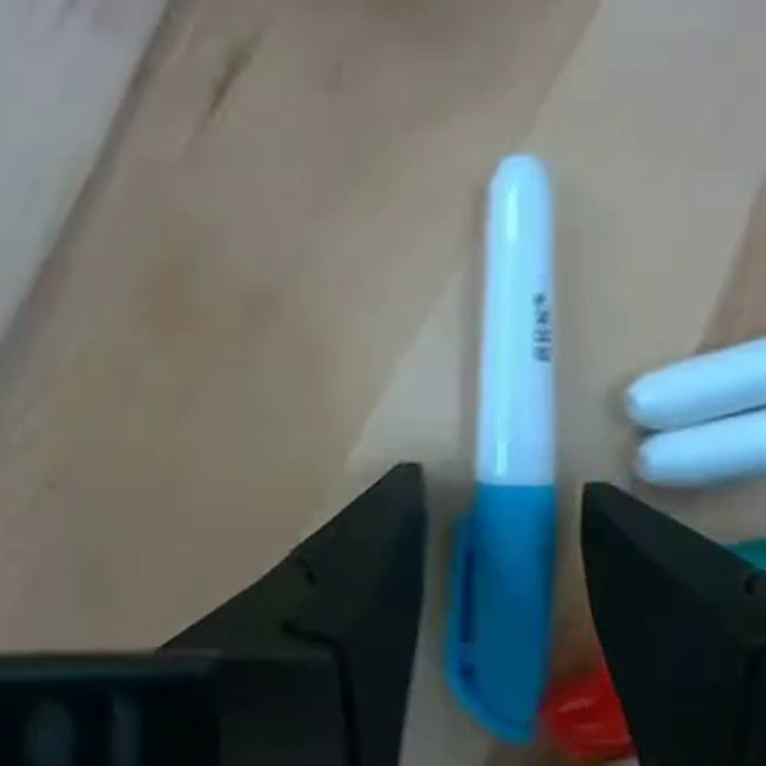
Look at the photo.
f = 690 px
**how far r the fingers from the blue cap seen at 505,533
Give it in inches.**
0.3 inches

